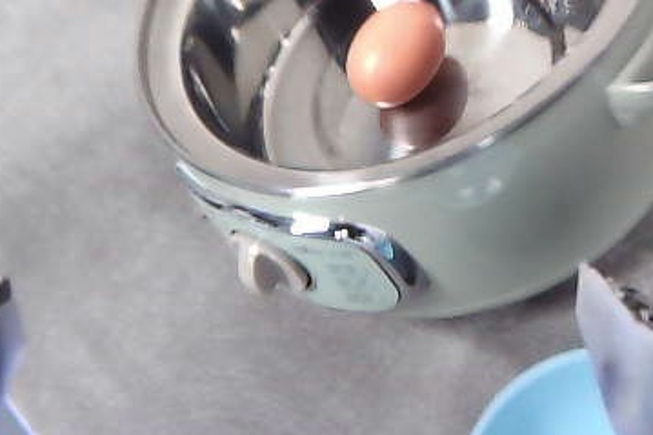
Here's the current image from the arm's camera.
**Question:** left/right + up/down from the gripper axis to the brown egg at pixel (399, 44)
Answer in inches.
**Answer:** Right by 1.7 in, down by 0.9 in

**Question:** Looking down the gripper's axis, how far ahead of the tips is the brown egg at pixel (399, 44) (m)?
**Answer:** Approximately 0.261 m

